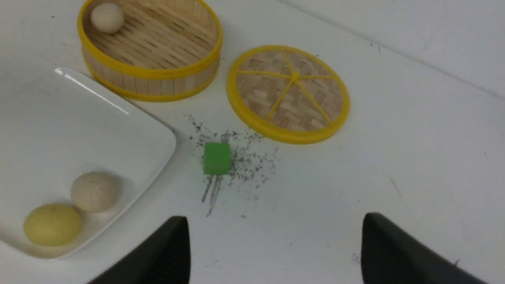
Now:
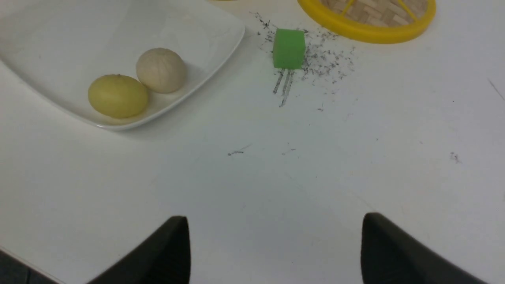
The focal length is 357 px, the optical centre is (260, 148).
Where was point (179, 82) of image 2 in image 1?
[112, 202]
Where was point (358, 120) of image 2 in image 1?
[275, 226]
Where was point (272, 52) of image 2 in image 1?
[202, 157]
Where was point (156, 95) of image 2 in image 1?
[89, 215]
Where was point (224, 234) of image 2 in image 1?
out of view
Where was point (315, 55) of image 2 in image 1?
[242, 159]
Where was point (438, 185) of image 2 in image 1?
out of view
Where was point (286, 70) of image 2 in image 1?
[215, 176]
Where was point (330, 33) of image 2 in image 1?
[256, 134]
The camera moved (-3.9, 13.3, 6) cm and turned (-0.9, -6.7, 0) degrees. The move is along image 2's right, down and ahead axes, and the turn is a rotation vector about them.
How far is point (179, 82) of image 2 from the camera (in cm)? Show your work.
Match in image 1: (112, 202)
Lens distortion: small
Without the rotation = (112, 202) rotated by (0.9, 6.7, 0) degrees = (159, 194)
Shift in y = 194 - 82 = 112 px
Pixels from centre = 194 - 148 = 46 px
Depth = (focal length * move down - pixels from centre * move ahead) / shift = (357 * 13.3 - 46 * 6) / 112 = (4748.1 - 276) / 112 = 4472.1 / 112 = 39.9 cm
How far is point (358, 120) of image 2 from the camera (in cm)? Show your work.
Match in image 1: (275, 226)
Lens distortion: small
Without the rotation = (275, 226) rotated by (0.9, 6.7, 0) degrees = (317, 221)
Shift in y = 221 - 120 = 101 px
Pixels from centre = 221 - 148 = 73 px
Depth = (focal length * move down - pixels from centre * move ahead) / shift = (357 * 13.3 - 73 * 6) / 101 = (4748.1 - 438) / 101 = 4310.1 / 101 = 42.7 cm
